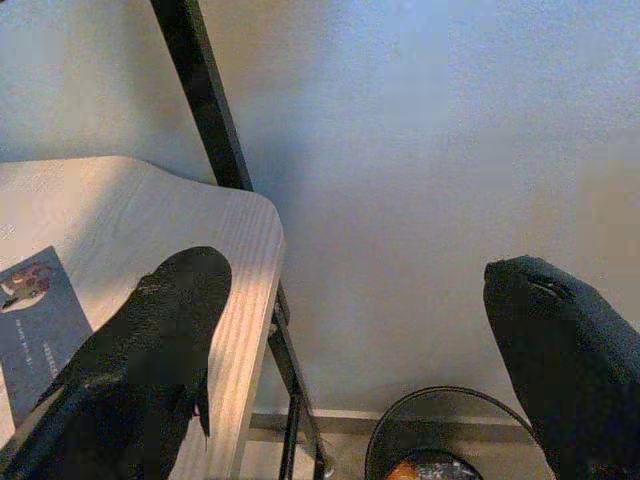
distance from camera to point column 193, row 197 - 29 cm
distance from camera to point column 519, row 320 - 9 cm
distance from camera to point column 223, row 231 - 26 cm
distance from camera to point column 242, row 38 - 28 cm
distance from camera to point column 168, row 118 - 32 cm
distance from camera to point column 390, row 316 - 53 cm
